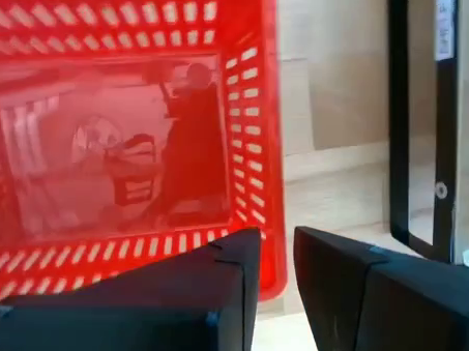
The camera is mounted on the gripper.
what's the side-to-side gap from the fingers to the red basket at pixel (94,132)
8.7 cm to the left.
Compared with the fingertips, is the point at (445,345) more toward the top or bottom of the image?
Bottom.
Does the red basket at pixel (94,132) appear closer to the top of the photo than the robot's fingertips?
Yes.
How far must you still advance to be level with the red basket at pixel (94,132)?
~7.5 cm.
